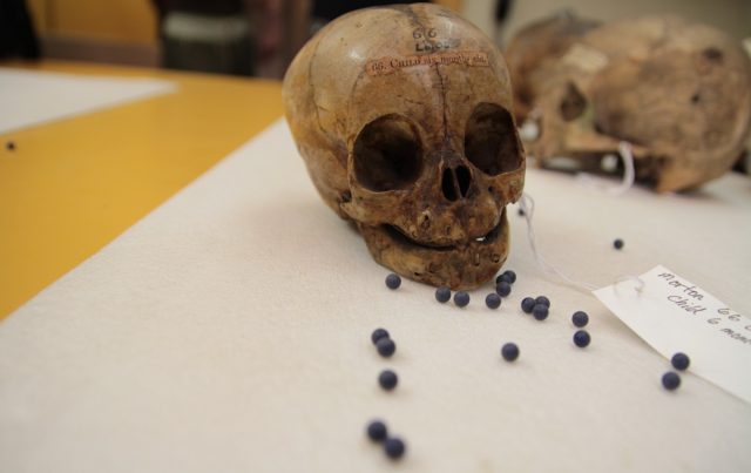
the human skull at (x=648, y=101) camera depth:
54.5cm
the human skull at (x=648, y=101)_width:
14.3cm
